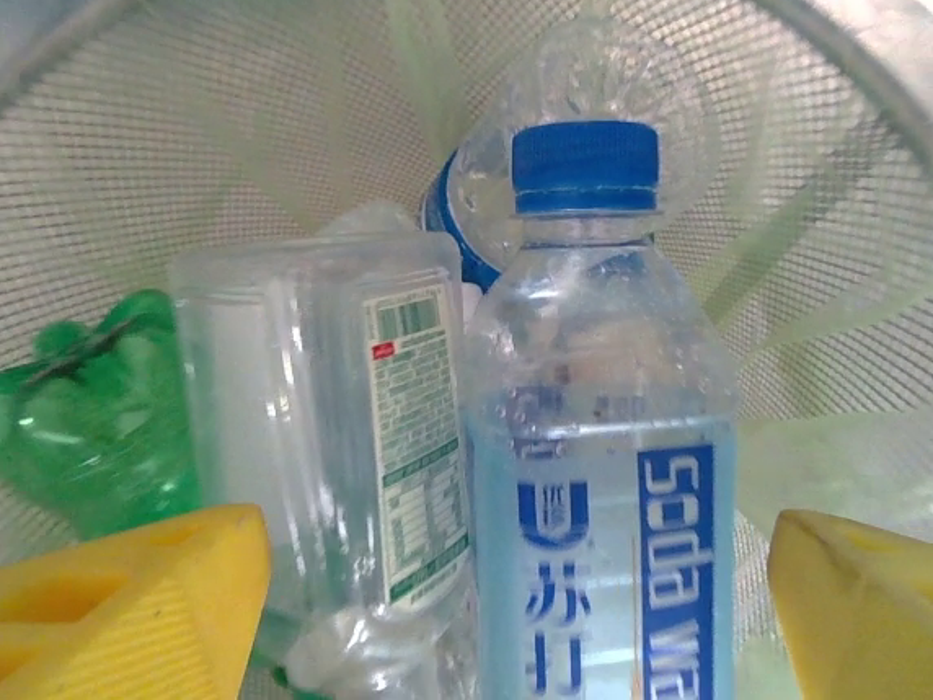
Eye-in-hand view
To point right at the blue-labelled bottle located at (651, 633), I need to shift 25 millimeters to the right and 40 millimeters down.
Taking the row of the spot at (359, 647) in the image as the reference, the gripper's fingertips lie above it.
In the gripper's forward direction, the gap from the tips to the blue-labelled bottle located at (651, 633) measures 13 millimeters.
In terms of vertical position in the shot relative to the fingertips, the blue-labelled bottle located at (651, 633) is further down.
